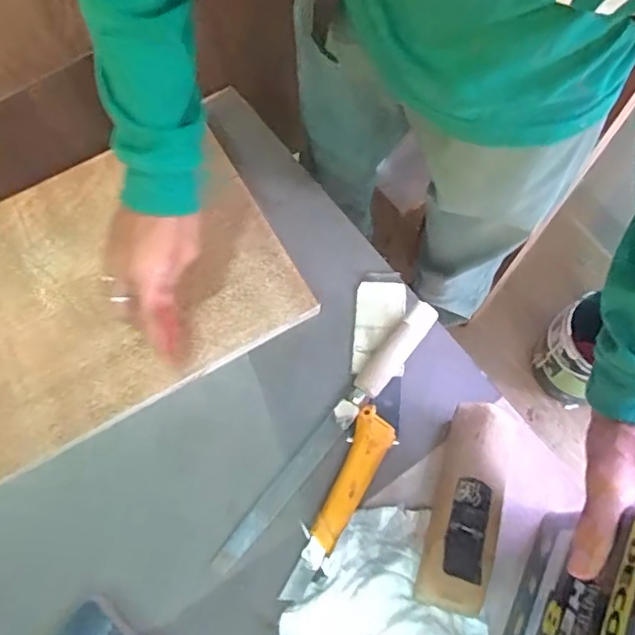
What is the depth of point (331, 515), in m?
0.476
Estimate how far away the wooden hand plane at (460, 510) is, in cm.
46.3
